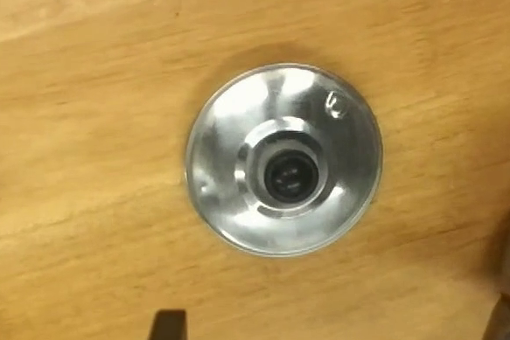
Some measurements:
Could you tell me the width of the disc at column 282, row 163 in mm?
94
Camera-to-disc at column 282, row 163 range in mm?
292
